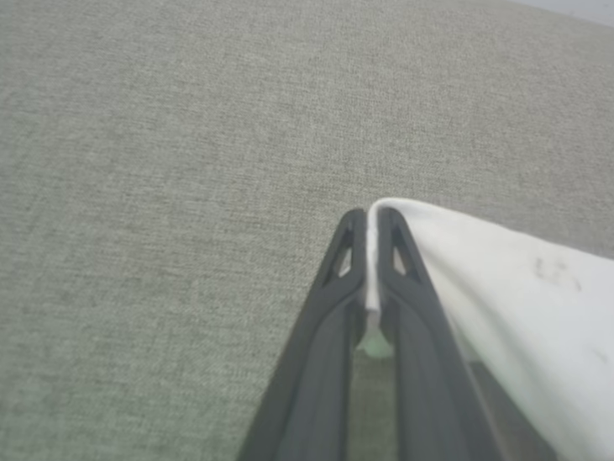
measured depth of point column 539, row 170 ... 18 centimeters
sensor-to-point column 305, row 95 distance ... 20 centimeters
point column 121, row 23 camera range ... 22 centimeters
